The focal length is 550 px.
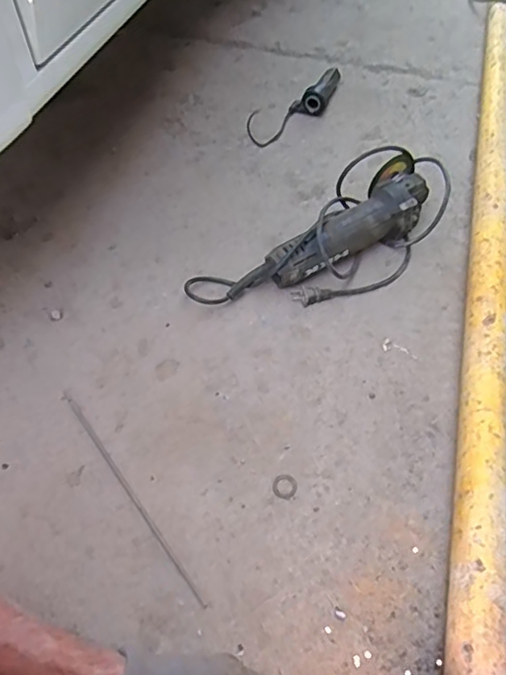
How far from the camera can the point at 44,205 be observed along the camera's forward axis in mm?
889

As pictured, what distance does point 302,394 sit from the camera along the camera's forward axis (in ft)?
2.146

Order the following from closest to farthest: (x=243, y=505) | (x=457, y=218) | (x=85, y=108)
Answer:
(x=243, y=505)
(x=457, y=218)
(x=85, y=108)

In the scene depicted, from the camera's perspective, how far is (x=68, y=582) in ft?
1.716

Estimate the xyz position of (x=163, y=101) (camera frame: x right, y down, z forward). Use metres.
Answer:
(-0.177, -0.465, 1.089)

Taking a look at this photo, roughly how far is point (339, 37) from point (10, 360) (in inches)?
41.02

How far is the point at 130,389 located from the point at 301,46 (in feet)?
3.124

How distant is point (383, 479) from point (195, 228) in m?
0.475

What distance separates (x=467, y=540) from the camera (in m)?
0.498

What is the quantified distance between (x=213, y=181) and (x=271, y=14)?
2.235 ft

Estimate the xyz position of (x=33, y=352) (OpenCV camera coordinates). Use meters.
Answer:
(-0.281, 0.019, 0.706)

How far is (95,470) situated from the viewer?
0.596 meters

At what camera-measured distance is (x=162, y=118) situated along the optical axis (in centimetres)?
104.5

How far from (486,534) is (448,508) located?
0.066m

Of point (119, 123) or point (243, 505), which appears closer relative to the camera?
point (243, 505)

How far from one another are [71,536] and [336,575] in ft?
0.864

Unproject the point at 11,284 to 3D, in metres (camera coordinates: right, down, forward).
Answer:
(-0.341, -0.075, 0.783)

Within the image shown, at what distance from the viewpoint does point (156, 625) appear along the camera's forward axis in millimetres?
499

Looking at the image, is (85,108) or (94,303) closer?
(94,303)

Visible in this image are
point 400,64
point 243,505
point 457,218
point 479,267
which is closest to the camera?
point 243,505

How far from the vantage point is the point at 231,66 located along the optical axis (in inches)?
46.77

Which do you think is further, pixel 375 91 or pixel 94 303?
pixel 375 91

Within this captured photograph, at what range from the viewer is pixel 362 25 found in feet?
4.323
